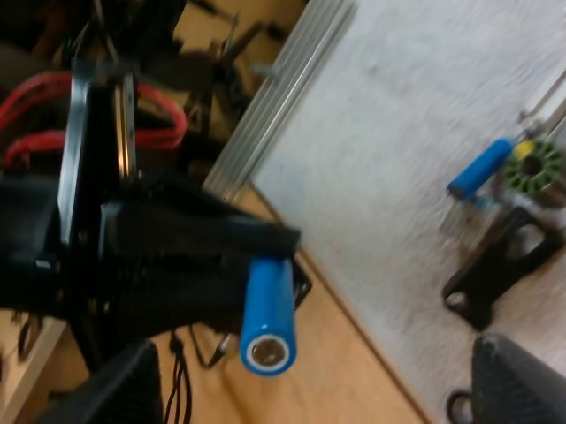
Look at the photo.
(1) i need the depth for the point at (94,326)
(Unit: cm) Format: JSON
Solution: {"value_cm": 22.5}
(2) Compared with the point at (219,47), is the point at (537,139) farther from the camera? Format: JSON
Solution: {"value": false}
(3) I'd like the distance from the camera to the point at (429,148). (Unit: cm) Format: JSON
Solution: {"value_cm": 49.0}
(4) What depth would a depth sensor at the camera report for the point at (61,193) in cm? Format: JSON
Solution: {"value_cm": 21.3}
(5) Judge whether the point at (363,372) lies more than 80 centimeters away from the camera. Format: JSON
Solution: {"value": false}
